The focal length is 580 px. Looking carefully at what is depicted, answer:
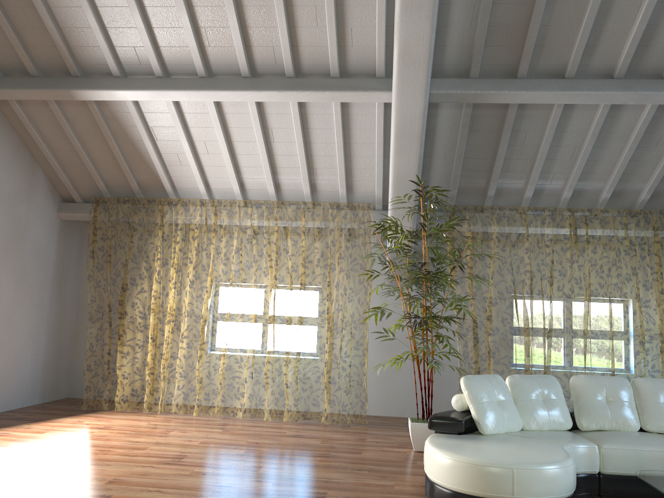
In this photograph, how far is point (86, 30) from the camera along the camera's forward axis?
5280 millimetres

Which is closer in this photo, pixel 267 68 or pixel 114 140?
pixel 267 68

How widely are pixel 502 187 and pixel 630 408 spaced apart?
9.61 ft

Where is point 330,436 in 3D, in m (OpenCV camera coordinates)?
(-0.02, 1.89, 5.81)

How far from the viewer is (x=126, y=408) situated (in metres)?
15.1

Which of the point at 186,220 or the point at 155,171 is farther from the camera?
the point at 186,220

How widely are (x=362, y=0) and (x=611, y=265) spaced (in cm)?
881

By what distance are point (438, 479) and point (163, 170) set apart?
188 inches

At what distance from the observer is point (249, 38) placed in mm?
5211

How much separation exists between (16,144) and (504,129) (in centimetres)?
533

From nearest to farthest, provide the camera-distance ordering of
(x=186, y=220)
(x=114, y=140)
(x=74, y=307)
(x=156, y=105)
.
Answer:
(x=156, y=105), (x=114, y=140), (x=74, y=307), (x=186, y=220)

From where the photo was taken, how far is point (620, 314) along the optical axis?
11.3 metres

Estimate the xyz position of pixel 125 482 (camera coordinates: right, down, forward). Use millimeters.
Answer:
(-1390, 1569, 3871)

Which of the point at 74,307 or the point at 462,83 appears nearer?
the point at 462,83

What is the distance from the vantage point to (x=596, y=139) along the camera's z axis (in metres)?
5.81

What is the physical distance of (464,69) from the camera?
530cm

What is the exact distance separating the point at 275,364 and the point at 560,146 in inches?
383

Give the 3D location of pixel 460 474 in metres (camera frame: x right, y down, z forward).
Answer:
(0.75, 1.32, 3.36)

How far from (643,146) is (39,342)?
7.21m

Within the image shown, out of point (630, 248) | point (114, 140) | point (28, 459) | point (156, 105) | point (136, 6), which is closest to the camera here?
point (28, 459)

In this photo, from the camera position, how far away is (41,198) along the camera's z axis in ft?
22.9

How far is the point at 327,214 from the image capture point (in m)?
14.2

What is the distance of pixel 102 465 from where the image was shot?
14.0ft
